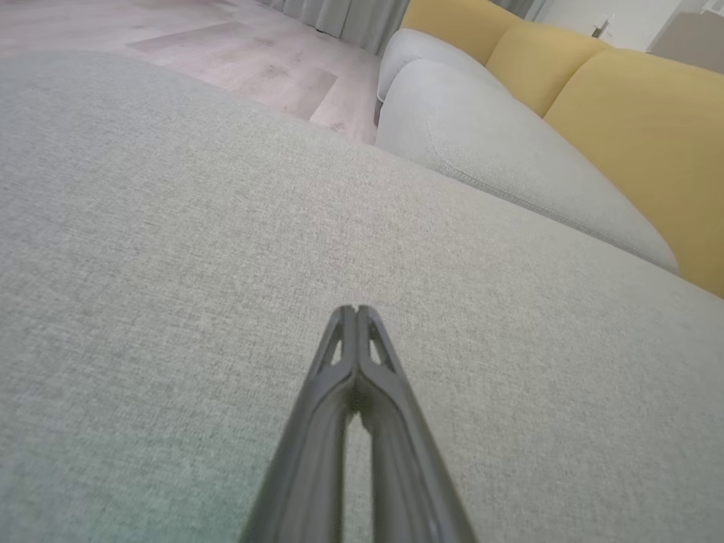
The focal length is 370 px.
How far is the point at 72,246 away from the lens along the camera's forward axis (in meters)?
0.150

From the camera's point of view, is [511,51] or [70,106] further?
[511,51]

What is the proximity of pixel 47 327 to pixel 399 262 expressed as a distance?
0.553ft

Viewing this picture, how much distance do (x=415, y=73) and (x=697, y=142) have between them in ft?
2.530

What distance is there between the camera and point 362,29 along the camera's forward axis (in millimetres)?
3180

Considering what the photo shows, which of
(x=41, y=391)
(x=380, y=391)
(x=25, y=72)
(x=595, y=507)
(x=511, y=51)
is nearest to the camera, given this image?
(x=380, y=391)

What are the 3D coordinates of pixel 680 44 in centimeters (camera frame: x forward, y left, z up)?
(136.6, -118.5, 84.8)

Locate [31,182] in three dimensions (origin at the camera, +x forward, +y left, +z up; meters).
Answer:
(0.169, 0.158, 0.043)

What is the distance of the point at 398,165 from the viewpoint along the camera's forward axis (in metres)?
0.369

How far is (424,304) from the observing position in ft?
0.666

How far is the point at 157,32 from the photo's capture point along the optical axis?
156.3 centimetres

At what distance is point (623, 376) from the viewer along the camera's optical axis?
222mm

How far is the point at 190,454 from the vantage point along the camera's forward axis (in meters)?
0.113

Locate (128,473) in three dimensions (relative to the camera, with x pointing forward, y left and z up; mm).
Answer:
(103, 69, -60)

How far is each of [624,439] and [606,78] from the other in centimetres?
143.2

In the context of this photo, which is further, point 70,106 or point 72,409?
point 70,106

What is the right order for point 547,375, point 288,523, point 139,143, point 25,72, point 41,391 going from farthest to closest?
point 25,72
point 139,143
point 547,375
point 41,391
point 288,523

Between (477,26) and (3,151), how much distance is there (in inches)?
110.33

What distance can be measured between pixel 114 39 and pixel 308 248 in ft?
5.436

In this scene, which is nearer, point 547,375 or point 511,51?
point 547,375

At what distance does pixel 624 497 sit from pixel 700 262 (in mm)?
769

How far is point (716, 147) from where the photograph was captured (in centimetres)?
76.2

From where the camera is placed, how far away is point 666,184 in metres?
0.844
